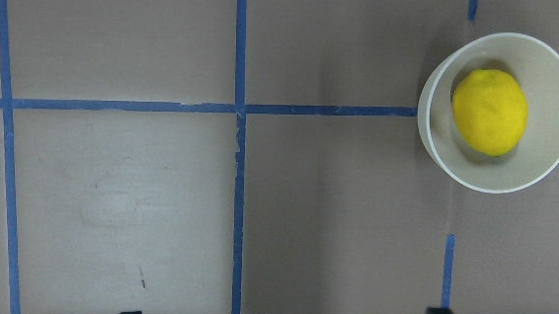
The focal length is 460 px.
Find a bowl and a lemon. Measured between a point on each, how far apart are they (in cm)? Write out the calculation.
Bowl: pixel (520, 54), depth ≈ 44.8 cm
Lemon: pixel (490, 106), depth ≈ 44.7 cm
Offset across the image ≈ 5.9 cm
Depth offset = 44.8 − 44.7 = 0.1 cm
Total distance = √(offset across the image² + depth offset²) = √(5.9² + 0.1²) = 5.9 cm
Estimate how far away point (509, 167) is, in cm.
47.2
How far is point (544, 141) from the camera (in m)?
0.459
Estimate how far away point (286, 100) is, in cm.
48.3
